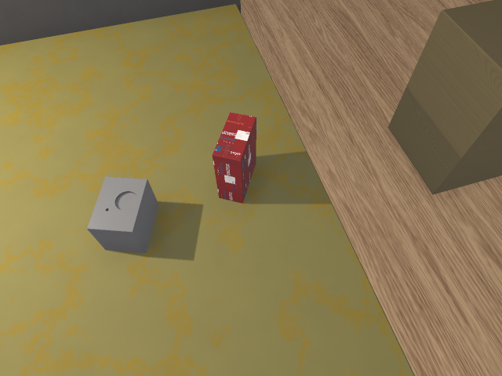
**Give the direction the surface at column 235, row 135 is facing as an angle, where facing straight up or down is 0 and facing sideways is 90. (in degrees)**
0

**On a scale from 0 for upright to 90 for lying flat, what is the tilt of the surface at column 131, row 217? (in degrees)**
89

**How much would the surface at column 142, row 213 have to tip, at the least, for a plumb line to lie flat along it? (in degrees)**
1

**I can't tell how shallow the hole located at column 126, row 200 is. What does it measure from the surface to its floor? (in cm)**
0.4

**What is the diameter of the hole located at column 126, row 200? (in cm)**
3.0

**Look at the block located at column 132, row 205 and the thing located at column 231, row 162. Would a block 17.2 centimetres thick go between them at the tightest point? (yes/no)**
no

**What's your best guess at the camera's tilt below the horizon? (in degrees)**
58

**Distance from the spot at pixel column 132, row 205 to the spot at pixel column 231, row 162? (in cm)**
14.4

